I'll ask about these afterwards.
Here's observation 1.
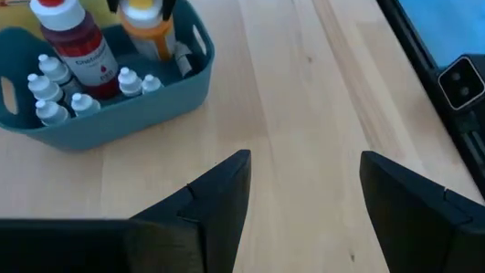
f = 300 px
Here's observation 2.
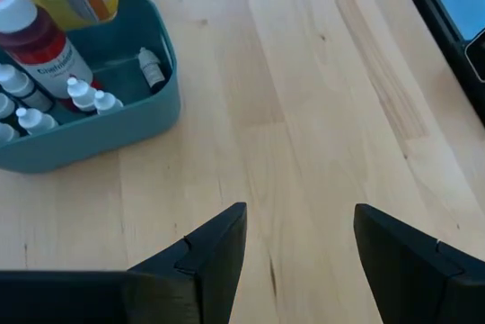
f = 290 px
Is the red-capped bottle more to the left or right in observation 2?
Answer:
Left.
